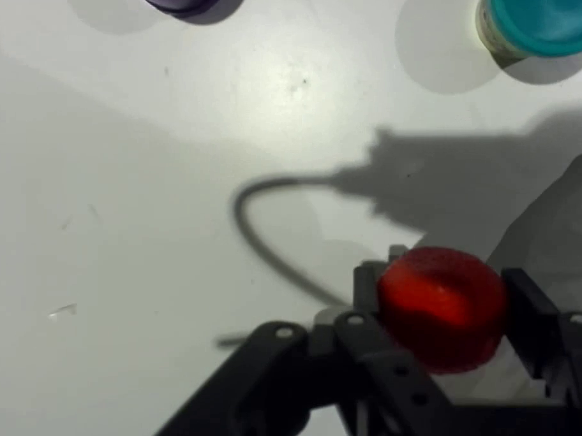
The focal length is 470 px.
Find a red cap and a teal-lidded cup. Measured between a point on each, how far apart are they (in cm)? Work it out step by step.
Red cap: at (442, 292), depth ~ 14.6 cm
Teal-lidded cup: at (527, 27), depth ~ 16.1 cm
Offset across the image ~ 9.5 cm
Depth offset = 16.1 - 14.6 = 1.5 cm
Total distance = sqrt(offset across the image**2 + depth offset**2) = sqrt(9.5**2 + 1.5**2) = 9.6 cm
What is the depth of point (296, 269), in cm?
23.8
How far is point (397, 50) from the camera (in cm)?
21.4
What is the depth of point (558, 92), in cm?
21.5
